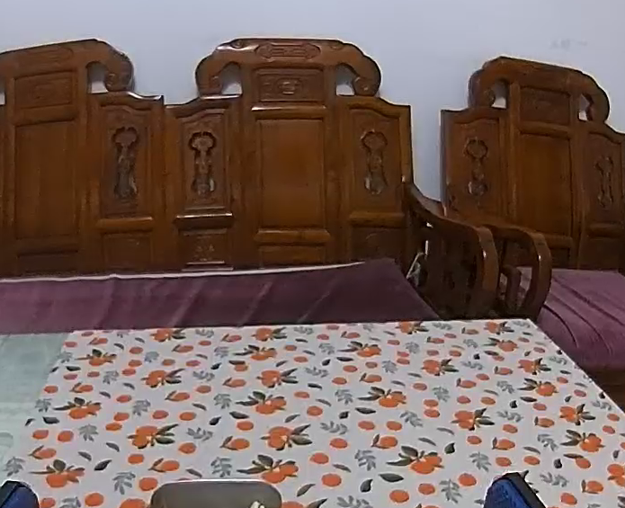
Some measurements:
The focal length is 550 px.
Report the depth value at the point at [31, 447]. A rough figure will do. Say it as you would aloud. fifty-nine centimetres
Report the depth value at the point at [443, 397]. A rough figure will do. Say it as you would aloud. seventy-five centimetres
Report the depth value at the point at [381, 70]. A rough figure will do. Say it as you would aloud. one hundred fifty-nine centimetres
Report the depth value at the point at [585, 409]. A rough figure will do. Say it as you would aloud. seventy-two centimetres
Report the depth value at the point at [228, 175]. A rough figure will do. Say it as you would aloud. one hundred fifty-four centimetres
